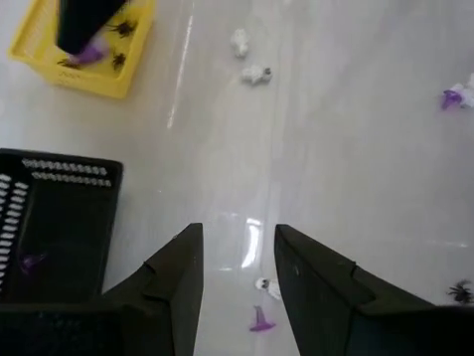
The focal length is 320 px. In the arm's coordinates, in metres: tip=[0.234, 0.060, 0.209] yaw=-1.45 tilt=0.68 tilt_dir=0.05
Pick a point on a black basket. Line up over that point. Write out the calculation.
Black basket: pixel (37, 243)
Going straight down, the gripper lands at: (210, 273)
Error right in the image ≈ -0.164 m
Error up in the image ≈ 0.027 m
Image right, in the arm's axes = (cos(yaw), sin(yaw)) = (cos(-1.45), sin(-1.45)) = (0.121, -0.993)
Image up, in the arm's axes = (-sin(yaw), cos(yaw)) = (0.993, 0.121)
Move = error right × image right + error up × image up = -0.164 × (0.121, -0.993) + 0.027 × (0.993, 0.121) = (0.007, 0.166) m
New position = tip + move = (0.234, 0.060) + (0.007, 0.166) = (0.241, 0.226) m
Length of the move = √(0.007² + 0.166²) = 0.166 m
Lined up before moving (within 0.02 m)? 0.166 ≥ 0.02, so no
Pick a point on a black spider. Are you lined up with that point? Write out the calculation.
Black spider: pixel (465, 297)
Going straight down, the gripper lands at: (210, 273)
Error right in the image ≈ 0.261 m
Error up in the image ≈ -0.024 m
Image right, in the arm's axes = (cos(yaw), sin(yaw)) = (cos(-1.45), sin(-1.45)) = (0.121, -0.993)
Image up, in the arm's axes = (-sin(yaw), cos(yaw)) = (0.993, 0.121)
Move = error right × image right + error up × image up = 0.261 × (0.121, -0.993) + (-0.024) × (0.993, 0.121) = (0.008, -0.262) m
New position = tip + move = (0.234, 0.060) + (0.008, -0.262) = (0.242, -0.202) m
Length of the move = √(0.008² + (-0.262)²) = 0.262 m
Lined up (within 0.02 m)? 0.262 ≥ 0.02, so no
